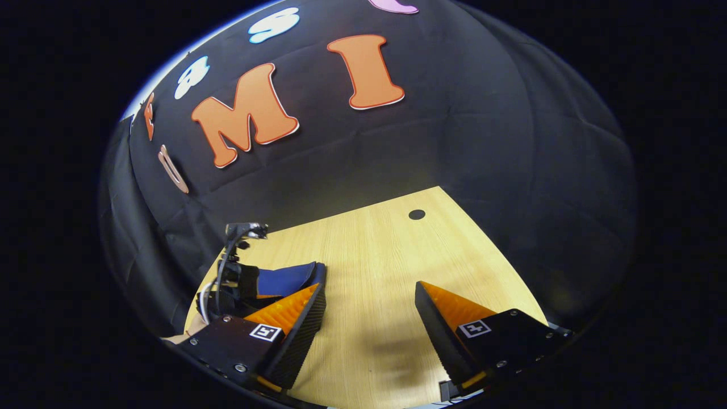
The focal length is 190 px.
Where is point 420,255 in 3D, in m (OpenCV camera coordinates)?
(0.135, 0.129, 0.415)

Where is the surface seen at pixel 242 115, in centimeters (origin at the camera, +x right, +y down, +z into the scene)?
(-37.8, -32.9, 39.8)

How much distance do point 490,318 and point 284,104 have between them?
61.4 centimetres

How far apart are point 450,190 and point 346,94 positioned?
522 mm

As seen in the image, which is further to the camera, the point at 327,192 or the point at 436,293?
the point at 327,192

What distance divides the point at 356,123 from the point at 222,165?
0.51 m

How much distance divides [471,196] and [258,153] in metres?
0.78

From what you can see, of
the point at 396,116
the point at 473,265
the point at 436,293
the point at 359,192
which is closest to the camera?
the point at 436,293

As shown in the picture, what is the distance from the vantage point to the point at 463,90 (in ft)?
1.27

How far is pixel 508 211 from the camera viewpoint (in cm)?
55.9

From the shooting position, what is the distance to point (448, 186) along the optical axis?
0.63 meters

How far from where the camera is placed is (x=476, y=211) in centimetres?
63.1

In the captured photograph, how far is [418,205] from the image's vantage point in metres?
0.60

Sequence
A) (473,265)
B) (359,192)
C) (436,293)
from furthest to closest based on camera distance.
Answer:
(359,192) > (473,265) > (436,293)

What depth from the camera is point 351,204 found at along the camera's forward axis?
685 mm

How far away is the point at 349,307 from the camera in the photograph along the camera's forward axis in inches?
13.46

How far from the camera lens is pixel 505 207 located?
561 millimetres

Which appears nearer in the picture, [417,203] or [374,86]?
[374,86]

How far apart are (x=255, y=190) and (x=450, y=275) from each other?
0.69 m

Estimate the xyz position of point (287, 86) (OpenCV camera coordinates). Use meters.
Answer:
(-0.217, -0.393, 0.366)

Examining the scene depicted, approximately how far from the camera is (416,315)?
0.28m

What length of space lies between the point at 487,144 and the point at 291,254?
78.6 cm

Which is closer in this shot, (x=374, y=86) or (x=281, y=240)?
(x=374, y=86)
